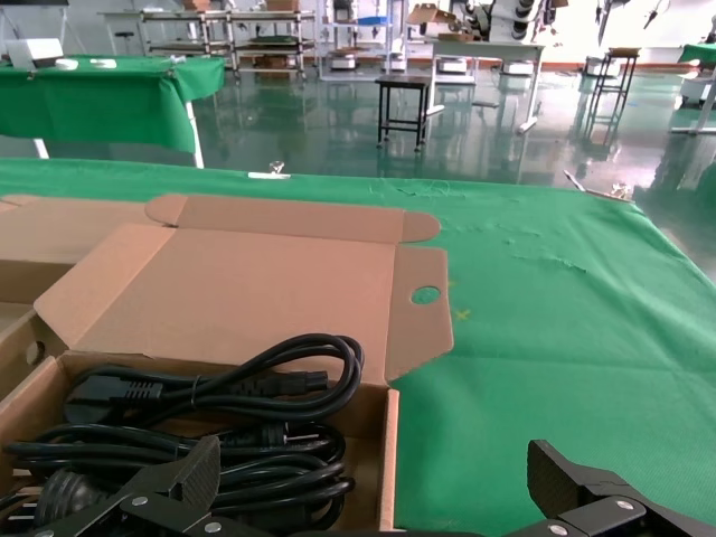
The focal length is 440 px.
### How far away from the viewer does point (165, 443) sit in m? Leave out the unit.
0.259

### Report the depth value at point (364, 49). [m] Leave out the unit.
4.836

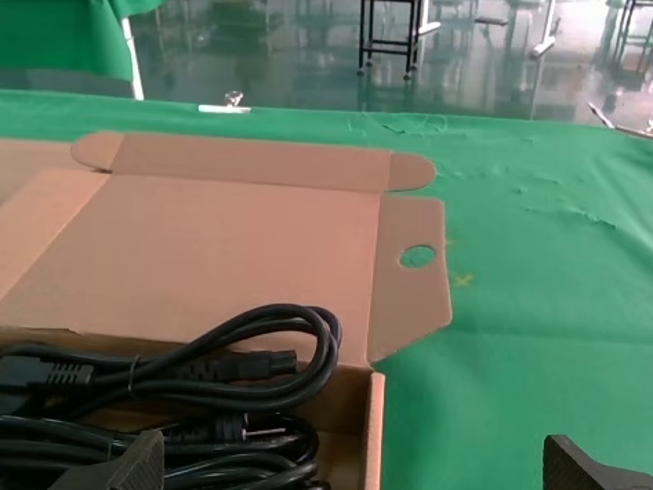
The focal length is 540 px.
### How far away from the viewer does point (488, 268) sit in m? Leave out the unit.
0.439

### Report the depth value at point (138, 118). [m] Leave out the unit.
0.728

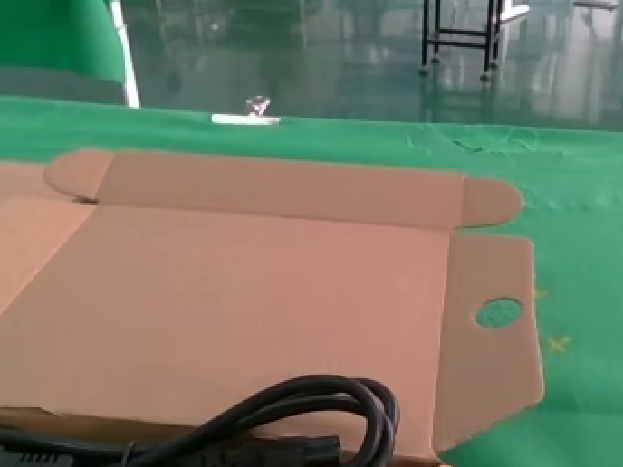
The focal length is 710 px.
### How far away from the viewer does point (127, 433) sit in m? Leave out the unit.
0.311

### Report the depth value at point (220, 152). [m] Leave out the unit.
0.704

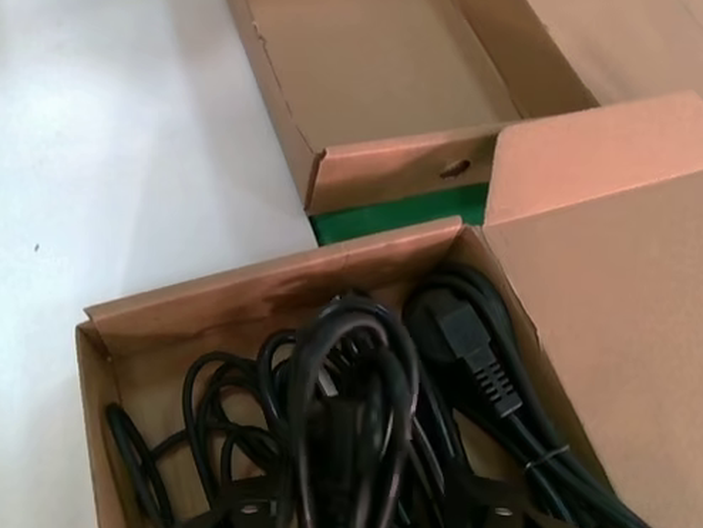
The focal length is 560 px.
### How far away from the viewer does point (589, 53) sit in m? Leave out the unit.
0.357

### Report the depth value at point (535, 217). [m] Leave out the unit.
0.279

